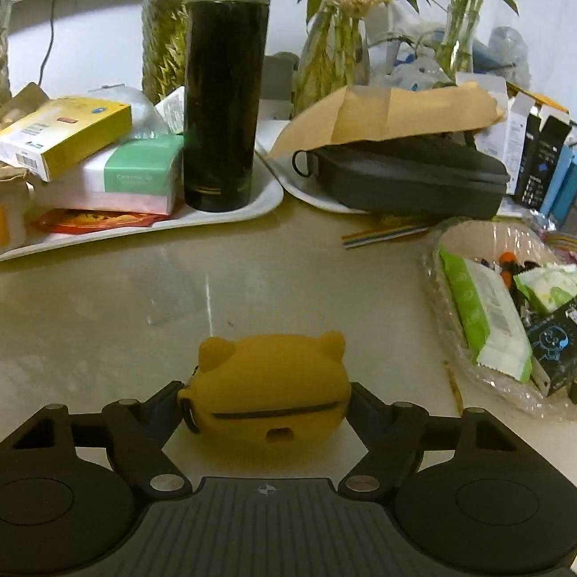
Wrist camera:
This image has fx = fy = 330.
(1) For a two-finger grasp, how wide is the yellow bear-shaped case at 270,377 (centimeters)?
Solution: 6.2
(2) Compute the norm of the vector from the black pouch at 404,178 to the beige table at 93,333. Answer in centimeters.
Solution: 26.3
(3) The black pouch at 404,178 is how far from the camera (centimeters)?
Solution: 24.6
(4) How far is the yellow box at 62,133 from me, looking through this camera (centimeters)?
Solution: 20.1
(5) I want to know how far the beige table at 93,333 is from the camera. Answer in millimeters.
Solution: 192
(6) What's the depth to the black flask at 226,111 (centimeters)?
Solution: 22.9
